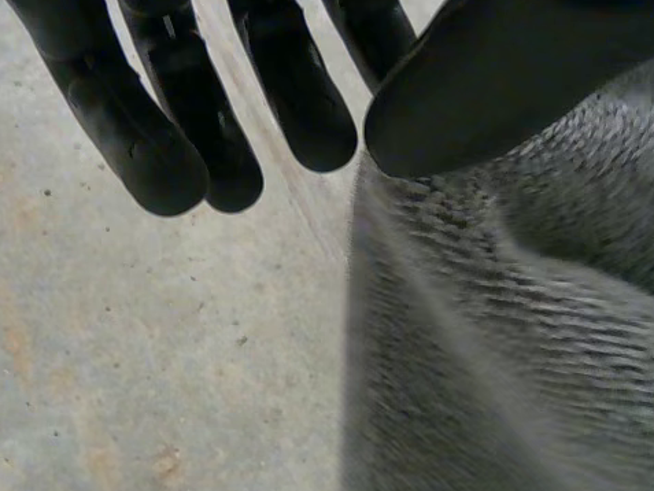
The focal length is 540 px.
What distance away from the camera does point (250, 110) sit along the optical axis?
0.678 m

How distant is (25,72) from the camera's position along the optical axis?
652mm

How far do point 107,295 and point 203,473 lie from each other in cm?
21.2

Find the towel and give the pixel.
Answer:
[540, 366]

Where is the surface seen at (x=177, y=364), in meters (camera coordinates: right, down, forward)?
(-0.156, 0.124, 0.567)

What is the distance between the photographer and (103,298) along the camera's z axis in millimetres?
583

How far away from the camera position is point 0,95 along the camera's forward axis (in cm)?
64.1

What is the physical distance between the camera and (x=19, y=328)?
0.565 m

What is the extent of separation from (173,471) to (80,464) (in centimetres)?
9.0

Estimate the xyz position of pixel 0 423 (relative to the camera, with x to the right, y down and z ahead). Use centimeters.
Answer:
(-32.3, 17.5, 53.4)

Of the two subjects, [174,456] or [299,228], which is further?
[299,228]

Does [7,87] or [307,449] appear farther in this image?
[7,87]

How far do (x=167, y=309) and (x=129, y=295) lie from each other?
0.148ft

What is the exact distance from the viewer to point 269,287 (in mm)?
604

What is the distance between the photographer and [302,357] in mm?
581

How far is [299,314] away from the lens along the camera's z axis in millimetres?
597

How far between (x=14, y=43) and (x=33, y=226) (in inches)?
10.01
